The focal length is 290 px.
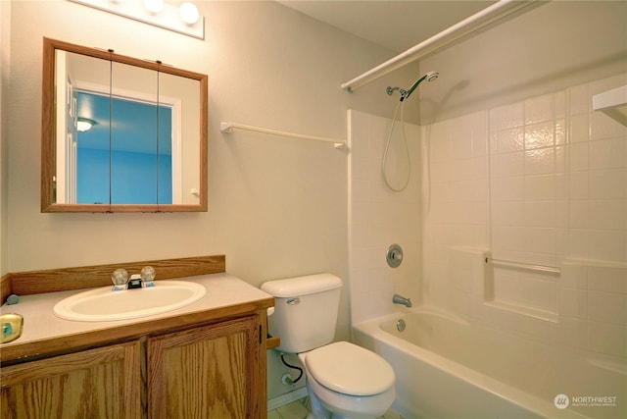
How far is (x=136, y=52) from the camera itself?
1.30 meters

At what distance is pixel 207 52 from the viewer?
147 cm

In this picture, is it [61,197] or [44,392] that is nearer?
[44,392]

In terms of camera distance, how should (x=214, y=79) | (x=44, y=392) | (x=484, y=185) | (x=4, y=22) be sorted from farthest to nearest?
(x=484, y=185) → (x=214, y=79) → (x=4, y=22) → (x=44, y=392)

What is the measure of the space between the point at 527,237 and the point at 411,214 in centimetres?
77

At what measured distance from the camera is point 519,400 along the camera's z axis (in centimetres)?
113

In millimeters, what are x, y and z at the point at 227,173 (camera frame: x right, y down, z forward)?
(-457, -193, 1524)

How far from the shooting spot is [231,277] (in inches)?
55.9

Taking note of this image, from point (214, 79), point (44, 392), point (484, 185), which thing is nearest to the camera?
point (44, 392)

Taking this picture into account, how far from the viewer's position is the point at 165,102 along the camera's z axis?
134 centimetres

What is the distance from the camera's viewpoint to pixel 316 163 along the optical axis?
1.84 m

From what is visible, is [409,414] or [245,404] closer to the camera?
[245,404]

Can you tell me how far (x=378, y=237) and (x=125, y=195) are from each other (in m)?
1.57

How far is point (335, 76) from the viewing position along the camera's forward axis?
1.93 metres

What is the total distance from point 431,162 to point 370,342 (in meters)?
1.46

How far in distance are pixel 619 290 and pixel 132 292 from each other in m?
2.26

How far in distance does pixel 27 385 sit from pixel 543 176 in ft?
7.89

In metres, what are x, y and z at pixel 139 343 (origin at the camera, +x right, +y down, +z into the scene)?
(-0.53, 0.41, 0.87)

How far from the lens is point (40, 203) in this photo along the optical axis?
1.11m

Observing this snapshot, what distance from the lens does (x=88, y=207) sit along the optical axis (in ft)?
3.83

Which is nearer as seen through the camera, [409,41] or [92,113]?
[92,113]

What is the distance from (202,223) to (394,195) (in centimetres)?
142

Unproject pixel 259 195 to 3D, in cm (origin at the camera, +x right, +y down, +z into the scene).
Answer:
(-31, -8, 162)
